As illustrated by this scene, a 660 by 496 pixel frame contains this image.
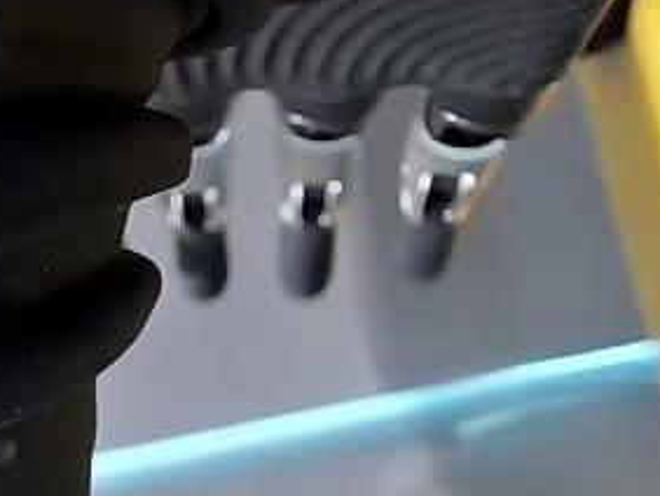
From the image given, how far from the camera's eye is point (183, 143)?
0.075 m

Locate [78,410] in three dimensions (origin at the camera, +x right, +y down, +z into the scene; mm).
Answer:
(-29, 18, 76)

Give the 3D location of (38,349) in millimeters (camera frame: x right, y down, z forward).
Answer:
(-27, 9, 62)

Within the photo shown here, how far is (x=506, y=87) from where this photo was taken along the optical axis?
0.115 meters

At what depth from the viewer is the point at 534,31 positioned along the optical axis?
0.331ft

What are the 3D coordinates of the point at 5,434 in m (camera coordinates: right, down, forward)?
(-0.034, 0.019, 0.068)

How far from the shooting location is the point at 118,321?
0.071 metres

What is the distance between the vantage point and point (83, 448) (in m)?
0.080

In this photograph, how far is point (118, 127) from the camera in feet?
0.207

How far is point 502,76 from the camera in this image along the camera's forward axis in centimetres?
11.1

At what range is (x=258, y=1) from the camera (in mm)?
70

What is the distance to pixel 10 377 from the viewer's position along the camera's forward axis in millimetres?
60

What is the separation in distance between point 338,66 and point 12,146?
0.180ft
